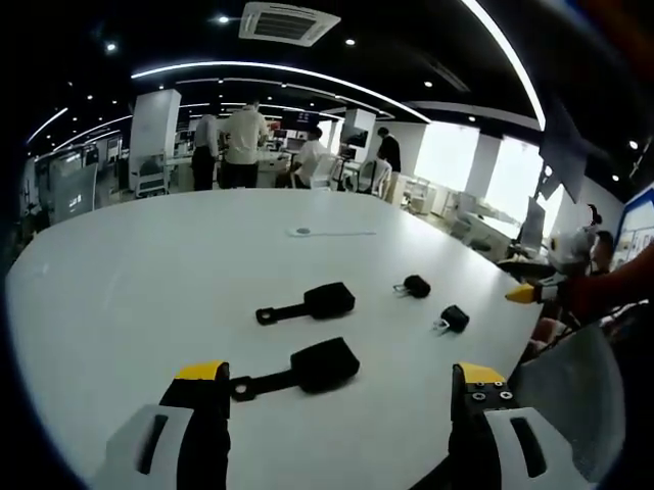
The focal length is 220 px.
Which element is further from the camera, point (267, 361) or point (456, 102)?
point (456, 102)

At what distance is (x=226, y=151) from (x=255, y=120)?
52.9 cm

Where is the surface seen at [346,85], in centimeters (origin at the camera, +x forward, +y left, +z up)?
(379.1, -21.6, 410.5)

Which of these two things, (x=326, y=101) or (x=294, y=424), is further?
(x=326, y=101)

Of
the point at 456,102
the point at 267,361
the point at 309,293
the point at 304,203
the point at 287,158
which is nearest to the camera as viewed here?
the point at 267,361

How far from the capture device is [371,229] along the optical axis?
0.738 meters

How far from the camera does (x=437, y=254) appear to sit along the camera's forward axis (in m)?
0.666

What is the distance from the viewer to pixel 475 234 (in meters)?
2.160

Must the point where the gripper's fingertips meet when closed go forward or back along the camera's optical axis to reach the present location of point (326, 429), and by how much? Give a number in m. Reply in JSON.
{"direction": "forward", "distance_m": 0.065}

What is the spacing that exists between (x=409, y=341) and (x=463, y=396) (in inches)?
10.58

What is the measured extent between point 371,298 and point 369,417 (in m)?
0.230

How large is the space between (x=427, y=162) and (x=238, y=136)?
4.693 metres

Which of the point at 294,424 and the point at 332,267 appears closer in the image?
the point at 294,424

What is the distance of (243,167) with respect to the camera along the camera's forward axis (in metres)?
2.334

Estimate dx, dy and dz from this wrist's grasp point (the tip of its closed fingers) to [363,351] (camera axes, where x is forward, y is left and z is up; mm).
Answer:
(172, -33, -70)

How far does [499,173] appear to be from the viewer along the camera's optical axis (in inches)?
135.50

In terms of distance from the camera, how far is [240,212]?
668mm

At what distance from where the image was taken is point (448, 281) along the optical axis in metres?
0.517

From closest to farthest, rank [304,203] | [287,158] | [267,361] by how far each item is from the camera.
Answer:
[267,361]
[304,203]
[287,158]

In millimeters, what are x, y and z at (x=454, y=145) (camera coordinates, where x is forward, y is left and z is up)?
(4193, -2862, 2856)

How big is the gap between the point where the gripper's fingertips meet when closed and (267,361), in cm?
17.2

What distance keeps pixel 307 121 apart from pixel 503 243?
3.210 metres

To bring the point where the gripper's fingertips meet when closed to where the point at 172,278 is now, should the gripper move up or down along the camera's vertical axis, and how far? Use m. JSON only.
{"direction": "up", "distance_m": 0.027}

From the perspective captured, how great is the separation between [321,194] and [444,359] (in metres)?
0.965

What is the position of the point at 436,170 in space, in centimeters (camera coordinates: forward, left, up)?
(476.1, -253.1, 231.5)

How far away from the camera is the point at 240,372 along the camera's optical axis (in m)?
0.219

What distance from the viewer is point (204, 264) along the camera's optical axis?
1.258 ft
